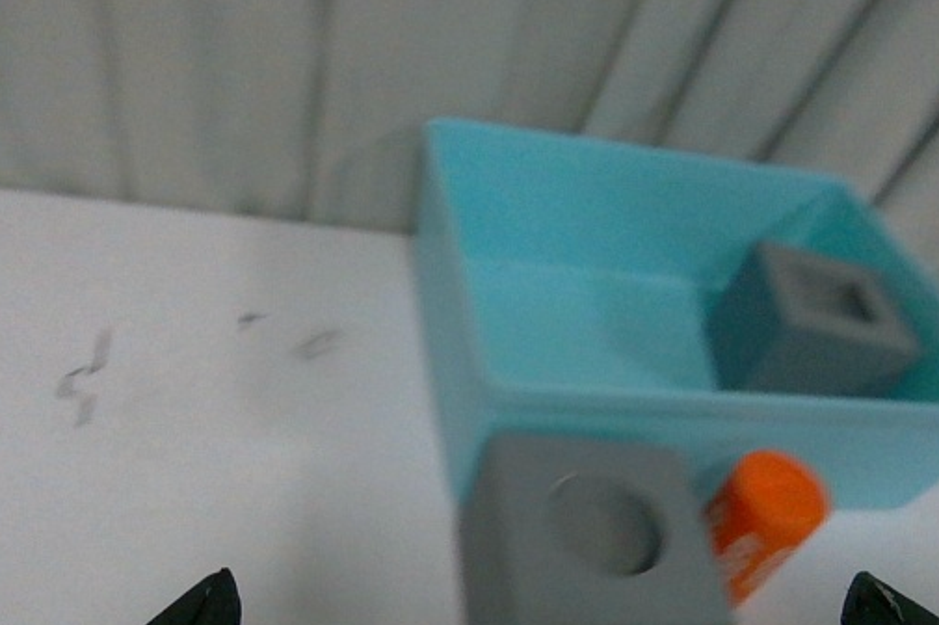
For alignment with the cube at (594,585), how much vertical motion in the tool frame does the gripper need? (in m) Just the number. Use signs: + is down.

0.126

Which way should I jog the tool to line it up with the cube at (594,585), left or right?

right

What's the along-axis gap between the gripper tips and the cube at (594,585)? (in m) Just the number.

0.137

